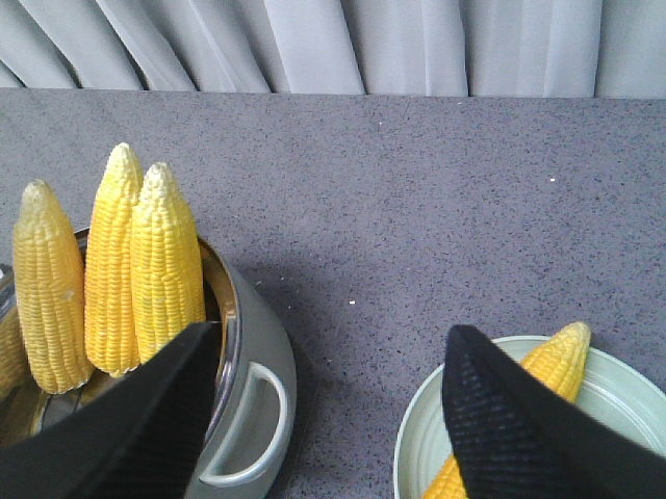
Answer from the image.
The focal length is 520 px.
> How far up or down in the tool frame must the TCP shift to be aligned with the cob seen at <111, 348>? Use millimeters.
It's 150 mm down in the gripper's frame.
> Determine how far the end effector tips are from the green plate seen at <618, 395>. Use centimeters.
Something like 31.9 cm.
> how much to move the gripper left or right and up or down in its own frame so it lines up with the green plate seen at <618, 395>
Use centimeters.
Shift 20.0 cm right and 16.1 cm down.
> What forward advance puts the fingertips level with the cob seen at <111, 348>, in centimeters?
Around 23.5 cm to go.
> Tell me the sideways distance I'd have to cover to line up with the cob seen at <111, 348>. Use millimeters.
Probably 163 mm left.
